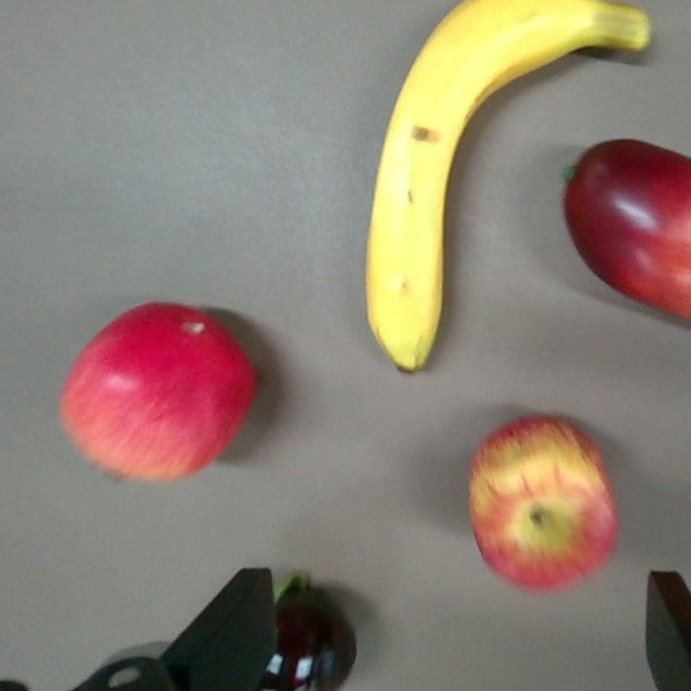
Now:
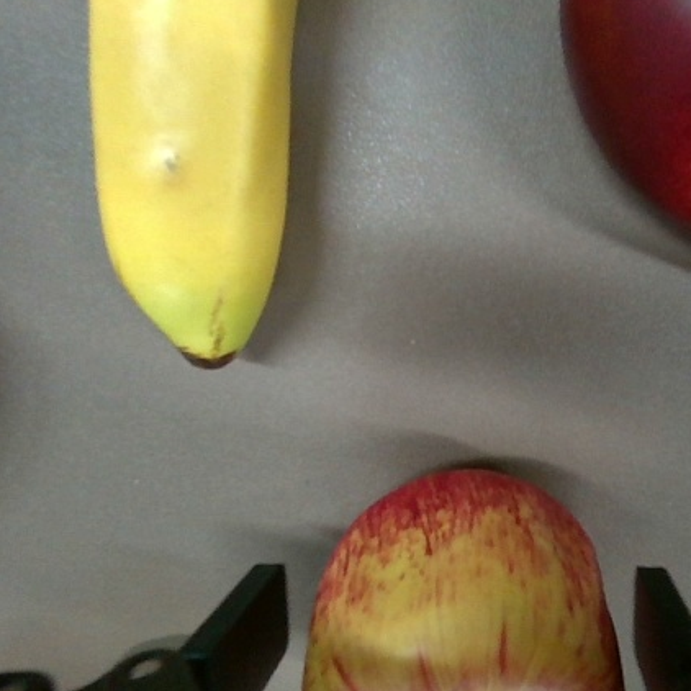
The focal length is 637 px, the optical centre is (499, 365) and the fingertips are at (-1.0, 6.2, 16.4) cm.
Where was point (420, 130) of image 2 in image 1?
[500, 254]
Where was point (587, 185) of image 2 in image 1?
[581, 274]
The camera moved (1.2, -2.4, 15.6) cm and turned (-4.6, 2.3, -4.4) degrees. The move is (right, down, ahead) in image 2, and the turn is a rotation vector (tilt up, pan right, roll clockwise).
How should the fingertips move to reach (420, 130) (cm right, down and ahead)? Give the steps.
Match in image 1: (500, 254)
Lens distortion: small
Without the rotation = (500, 254) rotated by (4.6, -2.3, 4.4) degrees = (485, 200)
Parallax in y = 200 - 130 = 70 px
Pixels from centre = 200 - 365 = -165 px
Depth = (focal length · move down - pixels from centre · move ahead) / parallax = (637 · (-2.4) - (-165) · 15.6) / 70 = (-1528.8 - (-2574)) / 70 = 1045.2 / 70 = 14.9 cm
Right of the camera = (x - centre x) · depth / focal length = (420 - 499) · 14.9 / 637 = -1.8 cm
Down from the camera = (y - centre y) · depth / focal length = (130 - 365) · 14.9 / 637 = -5.5 cm
Offset = (right, down, depth) - fingertips = (-1.8, -5.5, 14.9) - (-1.0, 6.2, 16.4) = (-0.8, -11.7, -1.5) cm
Between the fingers? no
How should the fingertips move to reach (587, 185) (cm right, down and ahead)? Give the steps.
Match in image 1: (581, 274)
Lens distortion: small
Without the rotation = (581, 274) rotated by (4.6, -2.3, 4.4) degrees = (565, 227)
Parallax in y = 227 - 185 = 42 px
Pixels from centre = 227 - 365 = -138 px
Depth = (focal length · move down - pixels from centre · move ahead) / parallax = (637 · (-2.4) - (-138) · 15.6) / 42 = (-1528.8 - (-2152.8)) / 42 = 624 / 42 = 14.9 cm
Right of the camera = (x - centre x) · depth / focal length = (587 - 499) · 14.9 / 637 = 2.1 cm
Down from the camera = (y - centre y) · depth / focal length = (185 - 365) · 14.9 / 637 = -4.2 cm
Offset = (right, down, depth) - fingertips = (2.1, -4.2, 14.9) - (-1.0, 6.2, 16.4) = (3.1, -10.4, -1.5) cm
Between the fingers? no
